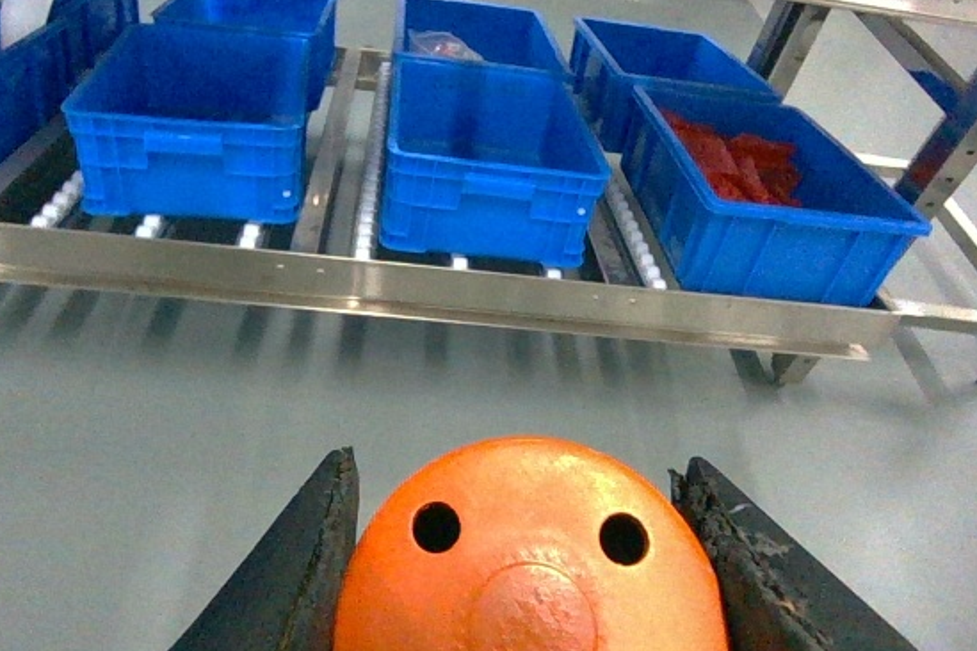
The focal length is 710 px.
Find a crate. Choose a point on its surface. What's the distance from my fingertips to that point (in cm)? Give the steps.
Where the fingertips would meet: pixel (505, 444), depth ≈ 10.1 cm
Crate: pixel (525, 143), depth ≈ 142.7 cm
Ahead = object depth - fingertip depth = 142.7 - 10.1 = 132.6 cm
Right of the fingertips ≈ 15.9 cm
Down from the fingertips ≈ -30.4 cm
Total distance = √(ahead² + right² + down²) = √(132.6² + 15.9² + (-30.4)²) = 137.0 cm
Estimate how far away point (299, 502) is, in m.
0.079
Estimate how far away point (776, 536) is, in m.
0.075
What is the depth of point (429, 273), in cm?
104.0
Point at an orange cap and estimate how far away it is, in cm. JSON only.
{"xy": [525, 568], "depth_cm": 7.3}
